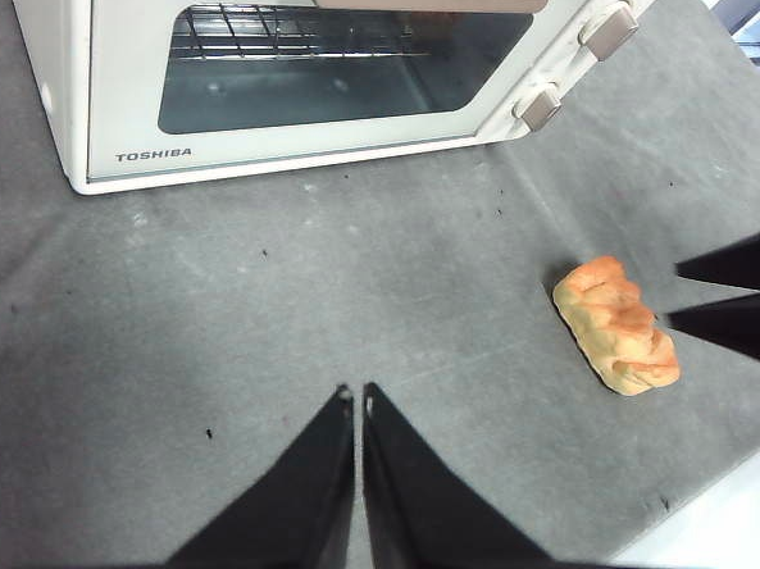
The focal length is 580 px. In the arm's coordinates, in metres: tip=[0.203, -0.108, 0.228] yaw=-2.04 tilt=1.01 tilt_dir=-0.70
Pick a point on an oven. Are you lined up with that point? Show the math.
Oven: pixel (324, 71)
Going straight down, the gripper lands at: (217, 543)
Gap right in the picture ≈ 0.031 m
Gap up in the picture ≈ 0.333 m
Picture right, in the arm's axes = (cos(yaw), sin(yaw)) = (cos(-2.04), sin(-2.04)) = (-0.452, -0.892)
Picture up, in the arm's axes = (-sin(yaw), cos(yaw)) = (0.892, -0.452)
Move = gap right × picture right + gap up × picture up = 0.031 × (-0.452, -0.892) + 0.333 × (0.892, -0.452) = (0.283, -0.178) m
New position = tip + move = (0.203, -0.108) + (0.283, -0.178) = (0.486, -0.286) m
Distance to move = √(0.283² + (-0.178)²) = 0.334 m
Lined up (within 0.02 m)? 0.334 ≥ 0.02, so no
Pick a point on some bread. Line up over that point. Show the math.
Bread: pixel (617, 323)
Going straight down, the gripper lands at: (217, 543)
Gap right in the picture ≈ 0.267 m
Gap up in the picture ≈ 0.157 m
Picture right, in the arm's axes = (cos(yaw), sin(yaw)) = (cos(-2.04), sin(-2.04)) = (-0.452, -0.892)
Picture up, in the arm's axes = (-sin(yaw), cos(yaw)) = (0.892, -0.452)
Move = gap right × picture right + gap up × picture up = 0.267 × (-0.452, -0.892) + 0.157 × (0.892, -0.452) = (0.019, -0.309) m
New position = tip + move = (0.203, -0.108) + (0.019, -0.309) = (0.222, -0.417) m
Distance to move = √(0.019² + (-0.309)²) = 0.310 m
Already lined up (within 0.02 m)? 0.310 ≥ 0.02, so no
